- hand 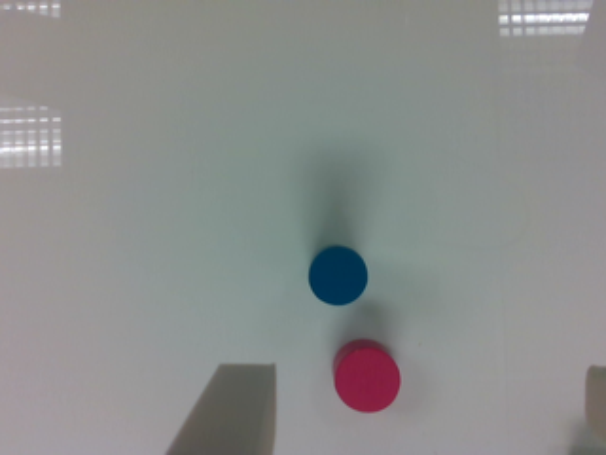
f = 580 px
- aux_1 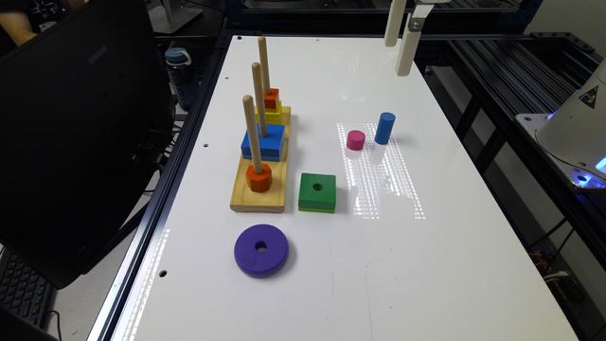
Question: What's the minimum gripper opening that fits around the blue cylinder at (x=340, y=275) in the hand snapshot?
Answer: about 2.8 cm

